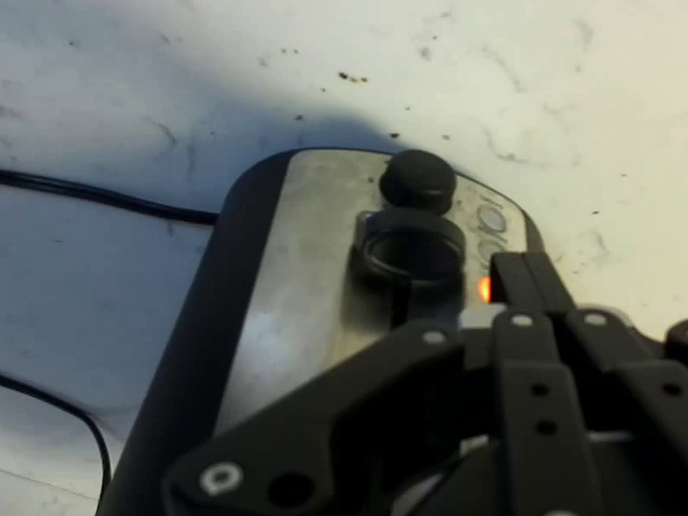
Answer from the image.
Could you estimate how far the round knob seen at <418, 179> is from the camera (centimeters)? 23 cm
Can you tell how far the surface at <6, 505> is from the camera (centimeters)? 50 cm
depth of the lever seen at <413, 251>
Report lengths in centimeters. 21 cm
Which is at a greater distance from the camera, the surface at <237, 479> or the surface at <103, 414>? the surface at <103, 414>
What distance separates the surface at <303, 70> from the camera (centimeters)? 26 cm
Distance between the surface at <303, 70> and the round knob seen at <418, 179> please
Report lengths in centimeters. 7 cm
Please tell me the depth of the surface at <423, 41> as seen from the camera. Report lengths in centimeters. 24 cm
